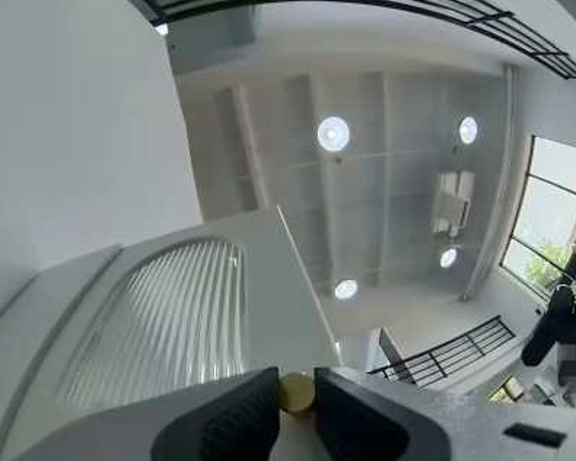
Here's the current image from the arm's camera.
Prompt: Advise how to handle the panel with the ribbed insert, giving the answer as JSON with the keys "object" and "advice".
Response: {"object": "white panel with ribbed insert", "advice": "Move it slowly and smoothly, and avoid pressing or knocking the ribbed insert in case it is fragile."}

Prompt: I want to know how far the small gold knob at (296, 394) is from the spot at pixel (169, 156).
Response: 1.57 meters.

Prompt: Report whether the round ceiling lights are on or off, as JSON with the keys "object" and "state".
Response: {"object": "round ceiling lights", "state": "on"}

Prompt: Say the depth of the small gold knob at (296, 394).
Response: 0.09 meters.

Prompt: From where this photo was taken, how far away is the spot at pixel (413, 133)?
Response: 4.24 meters.

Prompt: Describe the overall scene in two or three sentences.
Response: A gripper with black fingers is at a round gold knob next to a white cabinet-like panel with an arched, ribbed insert. Behind it is a tall, bright room with a high white ceiling, round lights and black metal railings. A large window on the right lets in daylight and shows some greenery outside.

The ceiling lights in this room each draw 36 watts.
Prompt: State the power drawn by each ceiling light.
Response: Each ceiling light draws 36 watts.

